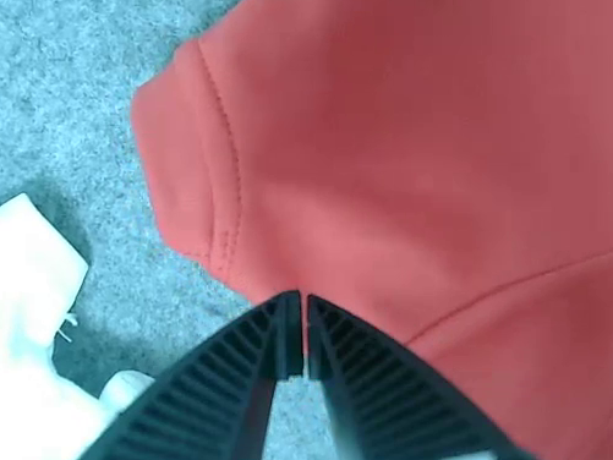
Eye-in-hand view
The point at x=425, y=131 appears at a camera distance of one hundred seventy-one millimetres.
The range from the camera to the red sleeve at x=190, y=163 is one hundred eighty-nine millimetres.
Taking depth into account, the point at x=398, y=401 and the red sleeve at x=190, y=163 are one hundred twenty-two millimetres apart.
Looking through the camera, the point at x=138, y=157 is about two hundred millimetres away.
As the crow flies, the point at x=138, y=157 to the point at x=223, y=201 is forty millimetres.
Along the camera's viewing axis, the point at x=5, y=449 is one hundred ninety-one millimetres out.
Between the point at x=5, y=449 and the point at x=284, y=36, the distance is one hundred sixty-four millimetres.
